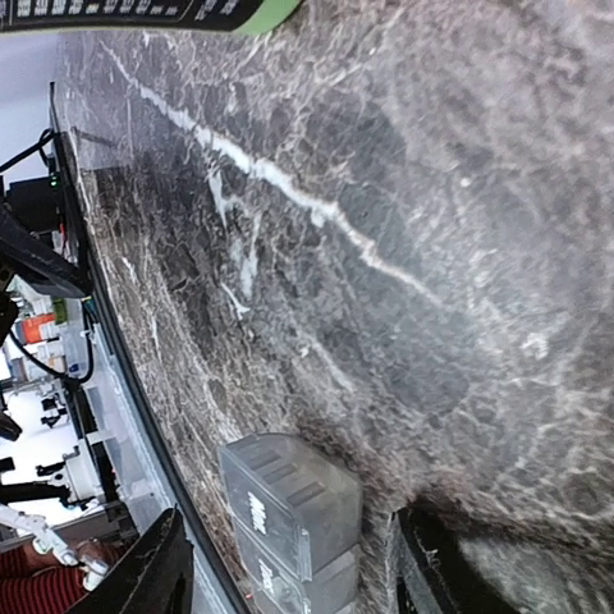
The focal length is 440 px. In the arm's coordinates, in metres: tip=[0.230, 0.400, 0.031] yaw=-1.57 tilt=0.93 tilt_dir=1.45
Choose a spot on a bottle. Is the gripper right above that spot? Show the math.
Bottle: pixel (241, 18)
Where the gripper would land: (299, 525)
Offset right in the picture ≈ -0.029 m
Offset up in the picture ≈ 0.113 m
Picture right, in the arm's axes = (cos(yaw), sin(yaw)) = (cos(-1.57), sin(-1.57)) = (0.001, -1.000)
Picture up, in the arm's axes = (-sin(yaw), cos(yaw)) = (1.000, 0.001)
Move = offset right * picture right + offset up * picture up = -0.029 * (0.001, -1.000) + 0.113 * (1.000, 0.001) = (0.113, 0.029) m
Goal = tip + move = (0.230, 0.400) + (0.113, 0.029) = (0.343, 0.429) m
Distance to move = sqrt(0.113^2 + 0.029^2) = 0.117 m
Lined up (within 0.02 m)? 0.117 >= 0.02, so no
